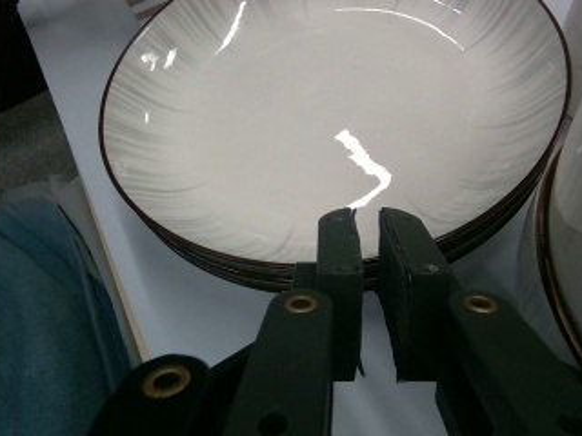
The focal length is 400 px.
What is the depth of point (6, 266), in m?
0.180
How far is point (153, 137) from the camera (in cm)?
17.1
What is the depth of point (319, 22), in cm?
21.0
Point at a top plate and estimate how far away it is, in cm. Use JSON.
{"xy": [295, 109], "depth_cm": 18.8}
